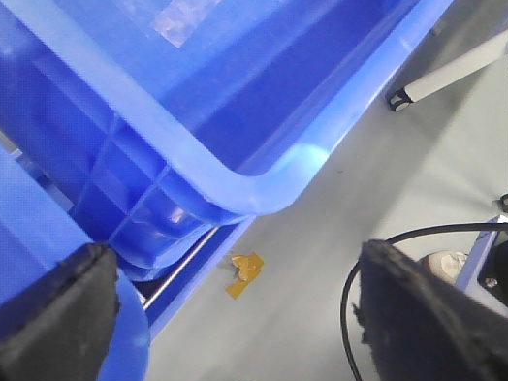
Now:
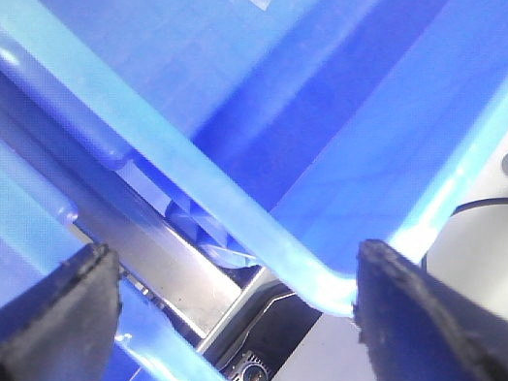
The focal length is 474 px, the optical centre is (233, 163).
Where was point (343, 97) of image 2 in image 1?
[252, 126]
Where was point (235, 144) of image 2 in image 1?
hidden
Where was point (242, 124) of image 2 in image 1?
hidden
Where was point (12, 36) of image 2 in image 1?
out of view
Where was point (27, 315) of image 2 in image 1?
on the gripper
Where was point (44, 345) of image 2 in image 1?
on the gripper
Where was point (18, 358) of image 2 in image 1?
on the gripper
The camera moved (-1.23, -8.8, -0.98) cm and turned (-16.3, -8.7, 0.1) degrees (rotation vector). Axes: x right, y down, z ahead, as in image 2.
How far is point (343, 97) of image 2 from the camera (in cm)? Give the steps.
In image 1: (252, 126)
Lens distortion: small
Corrected for the turn = (252, 126) rotated by (16.3, 8.7, -0.1) degrees = (329, -19)
Disparity in y = -19 - 97 = -116 px
Pixels from centre = -19 - 163 = -182 px
Depth = (focal length × move down - pixels from centre × move ahead) / disparity = (474 × (-8.8) - (-182) × (-0.98)) / (-116) = (-4171.2 - 178.36) / (-116) = -4349.56 / (-116) = 37.5 cm
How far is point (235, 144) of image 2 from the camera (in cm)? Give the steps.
In image 1: hidden, so can't triangulate
Depth by eye ≈ 34.6 cm
